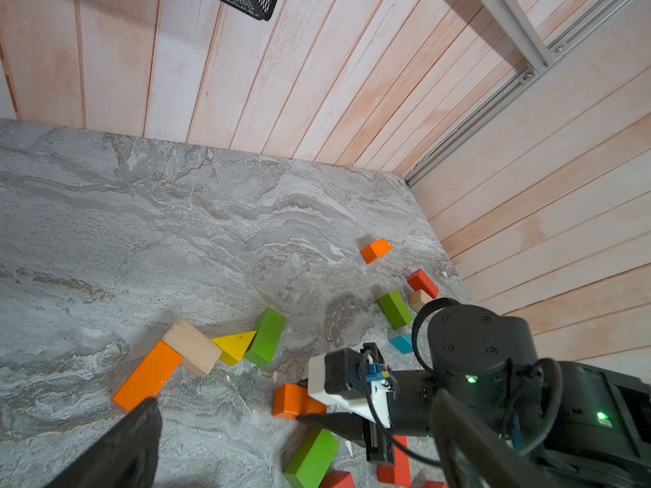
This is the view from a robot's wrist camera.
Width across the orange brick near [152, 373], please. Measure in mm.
28 millimetres
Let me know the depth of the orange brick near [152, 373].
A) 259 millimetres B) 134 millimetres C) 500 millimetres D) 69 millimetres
A) 259 millimetres
